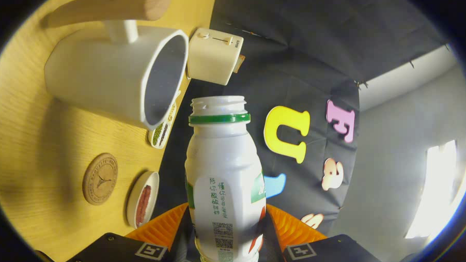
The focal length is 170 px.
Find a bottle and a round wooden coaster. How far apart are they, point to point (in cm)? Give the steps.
Bottle: at (226, 193), depth ~ 8.7 cm
Round wooden coaster: at (99, 178), depth ~ 19.6 cm
Gap in the image plane ~ 19.8 cm
Depth gap = 19.6 - 8.7 = 10.9 cm
Straight-line distance = sqrt(gap in the image plane**2 + depth gap**2) = sqrt(19.8**2 + 10.9**2) = 22.6 cm
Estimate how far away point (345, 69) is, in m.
0.888
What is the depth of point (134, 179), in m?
0.376
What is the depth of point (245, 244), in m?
0.095
